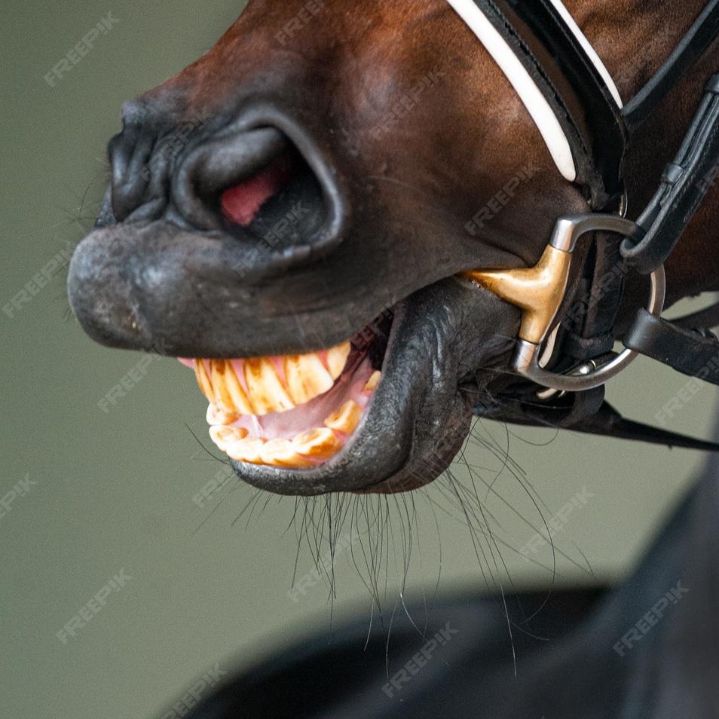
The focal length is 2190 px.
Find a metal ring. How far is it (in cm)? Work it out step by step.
Position in the image: (591, 366)
Opposite edges: (546, 386), (665, 268)
Apparent size = sqrt((665 - 546)**2 + (386 - 268)**2) = 168 px
Real size ~ 7.7 cm
Depth = focal length * real size / apparent size = 2190 * 7.7 / 168 = 100.4 cm
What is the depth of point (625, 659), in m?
1.36
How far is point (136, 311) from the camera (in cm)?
89.2
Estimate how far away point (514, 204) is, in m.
0.97
